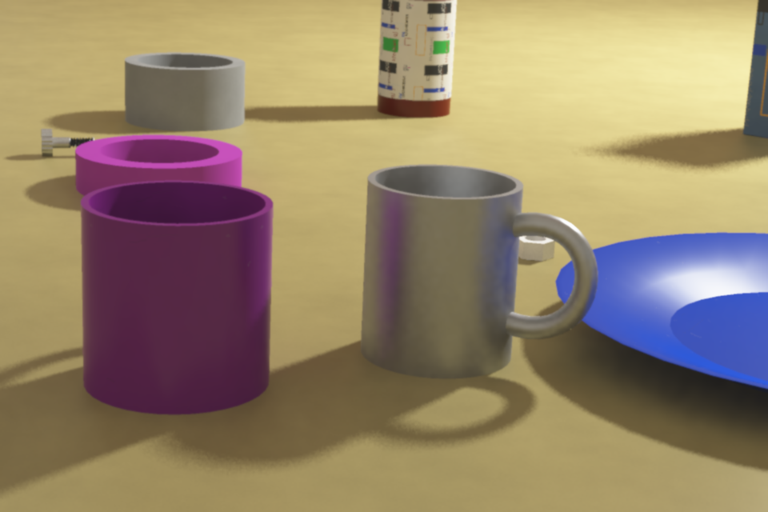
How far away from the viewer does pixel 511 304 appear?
61.1cm

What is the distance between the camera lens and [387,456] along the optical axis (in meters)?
0.52

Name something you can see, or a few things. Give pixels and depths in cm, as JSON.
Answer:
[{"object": "mug", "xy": [456, 271], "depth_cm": 58.6}, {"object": "bolt", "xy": [58, 142], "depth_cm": 98.5}]

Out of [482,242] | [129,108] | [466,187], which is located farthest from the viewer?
[129,108]

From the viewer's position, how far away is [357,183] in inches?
37.38

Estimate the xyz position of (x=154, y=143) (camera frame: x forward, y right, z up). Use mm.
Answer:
(944, -153, 75)

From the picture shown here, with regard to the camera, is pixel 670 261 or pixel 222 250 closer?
pixel 222 250

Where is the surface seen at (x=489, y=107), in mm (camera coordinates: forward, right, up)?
(1268, 94, 133)

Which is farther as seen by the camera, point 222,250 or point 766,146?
point 766,146

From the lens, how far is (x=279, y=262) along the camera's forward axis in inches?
29.83

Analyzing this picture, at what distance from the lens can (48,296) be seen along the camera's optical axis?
2.244ft

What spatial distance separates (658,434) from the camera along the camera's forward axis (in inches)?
21.67

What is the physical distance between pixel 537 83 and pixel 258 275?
0.91m

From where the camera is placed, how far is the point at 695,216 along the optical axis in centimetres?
90.1

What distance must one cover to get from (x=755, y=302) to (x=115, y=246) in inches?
13.33

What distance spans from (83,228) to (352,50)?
1.07m

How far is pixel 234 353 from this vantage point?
552 mm

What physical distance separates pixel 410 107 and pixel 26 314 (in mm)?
593
